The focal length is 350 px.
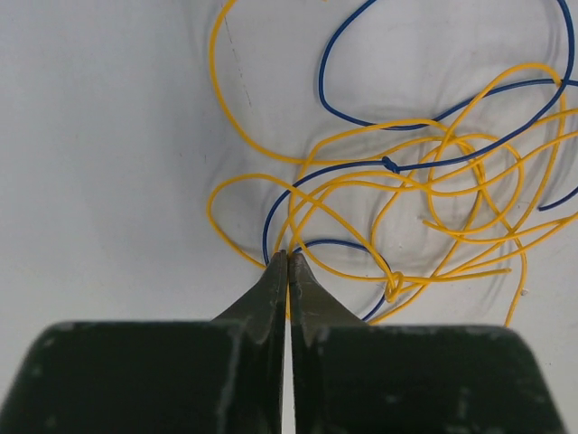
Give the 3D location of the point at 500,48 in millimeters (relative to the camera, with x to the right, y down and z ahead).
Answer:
(85, -70, 142)

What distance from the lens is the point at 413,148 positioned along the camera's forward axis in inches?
6.02

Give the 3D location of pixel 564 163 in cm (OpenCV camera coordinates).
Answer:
(12.4, -2.6, 15.9)

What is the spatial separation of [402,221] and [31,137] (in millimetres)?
164

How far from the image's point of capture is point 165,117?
0.14 meters

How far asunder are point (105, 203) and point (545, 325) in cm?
23.0

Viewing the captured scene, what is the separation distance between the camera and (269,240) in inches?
6.45

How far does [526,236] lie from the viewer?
6.66 inches

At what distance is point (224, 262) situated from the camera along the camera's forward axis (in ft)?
0.55

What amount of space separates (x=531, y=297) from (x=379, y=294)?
0.264 feet

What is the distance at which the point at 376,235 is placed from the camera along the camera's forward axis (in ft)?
0.54

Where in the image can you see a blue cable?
(391, 165)

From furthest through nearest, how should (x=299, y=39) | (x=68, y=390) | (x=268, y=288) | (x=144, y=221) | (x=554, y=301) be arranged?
(x=554, y=301), (x=144, y=221), (x=299, y=39), (x=268, y=288), (x=68, y=390)

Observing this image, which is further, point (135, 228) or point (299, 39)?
point (135, 228)

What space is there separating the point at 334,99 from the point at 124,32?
0.281 feet

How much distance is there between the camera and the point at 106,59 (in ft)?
0.45

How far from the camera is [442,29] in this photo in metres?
0.14

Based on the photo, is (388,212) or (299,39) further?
(388,212)
